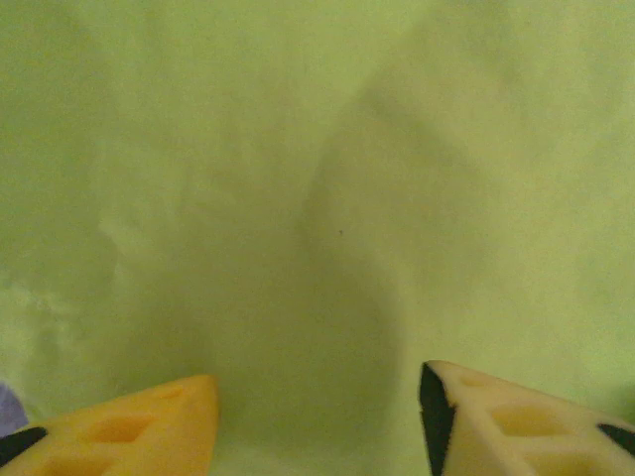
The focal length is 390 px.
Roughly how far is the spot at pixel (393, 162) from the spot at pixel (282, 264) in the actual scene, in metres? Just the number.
0.039
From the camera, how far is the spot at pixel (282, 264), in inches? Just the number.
4.0
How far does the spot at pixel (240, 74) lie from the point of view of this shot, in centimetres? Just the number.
8.7
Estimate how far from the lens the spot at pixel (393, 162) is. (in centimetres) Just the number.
10.0
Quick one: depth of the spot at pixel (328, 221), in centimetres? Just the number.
10.1
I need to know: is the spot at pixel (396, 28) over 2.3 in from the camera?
Yep.
